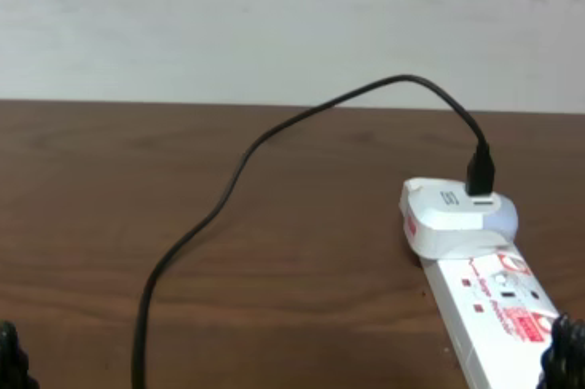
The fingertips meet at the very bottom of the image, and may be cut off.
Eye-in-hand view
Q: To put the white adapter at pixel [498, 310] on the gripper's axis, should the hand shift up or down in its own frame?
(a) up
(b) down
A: b
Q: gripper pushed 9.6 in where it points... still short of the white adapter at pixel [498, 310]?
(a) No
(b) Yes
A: a
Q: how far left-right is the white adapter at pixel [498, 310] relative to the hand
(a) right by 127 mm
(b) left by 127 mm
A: a
